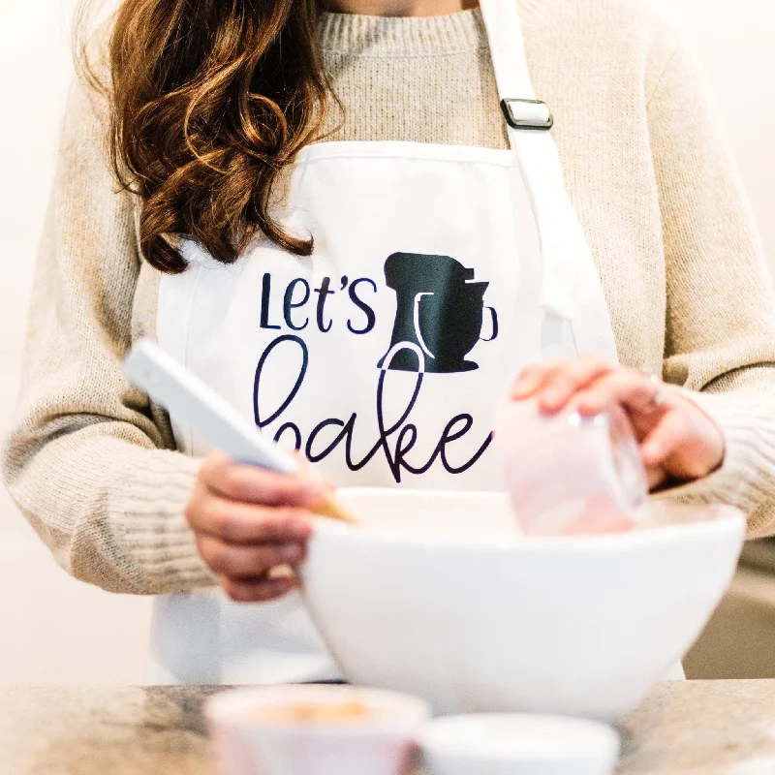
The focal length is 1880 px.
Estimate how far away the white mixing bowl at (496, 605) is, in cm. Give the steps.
Endpoints: (303, 569), (727, 588)
True size ≈ 26.1 cm
Size in the image = √((727 - 303)² + (588 - 569)²) = 424 px
Depth = focal length · true size / size in the image = 1880 · 26.1 / 424 = 115.7 cm
